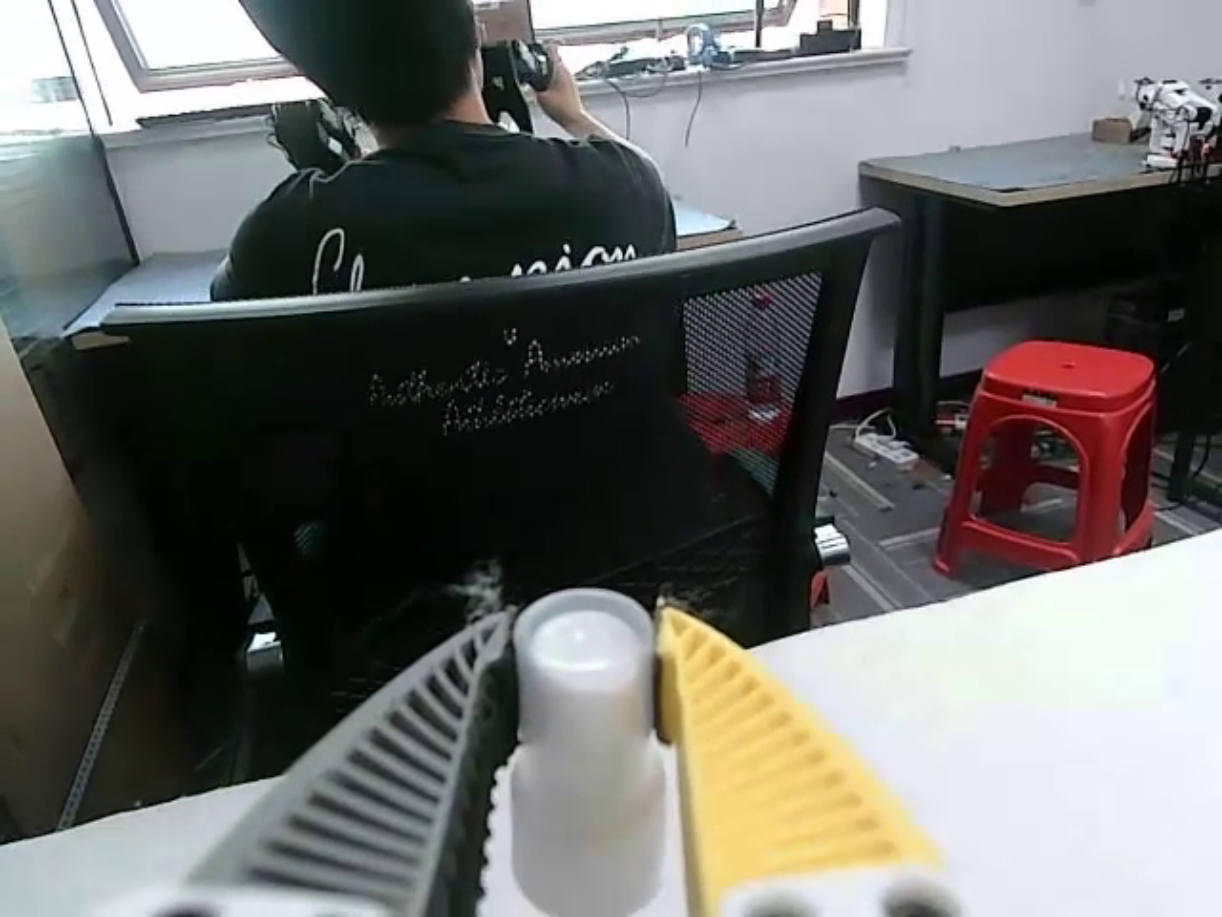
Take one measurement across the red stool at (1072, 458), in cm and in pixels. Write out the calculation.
Real size ≈ 35.6 cm
Edges: (961, 458), (1150, 458)
Size in pixels = 1150 - 961 = 189 px
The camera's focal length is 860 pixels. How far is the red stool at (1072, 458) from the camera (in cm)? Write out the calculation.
Depth = focal length * real size / size in pixels = 860 * 35.6 / 189 = 162.0 cm
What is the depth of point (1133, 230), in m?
2.31
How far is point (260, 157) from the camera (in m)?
1.92
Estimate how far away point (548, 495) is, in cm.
69.1
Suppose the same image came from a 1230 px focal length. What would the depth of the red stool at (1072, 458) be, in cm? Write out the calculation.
Depth = focal length * real size / size in pixels = 1230 * 35.6 / 189 = 231.7 cm
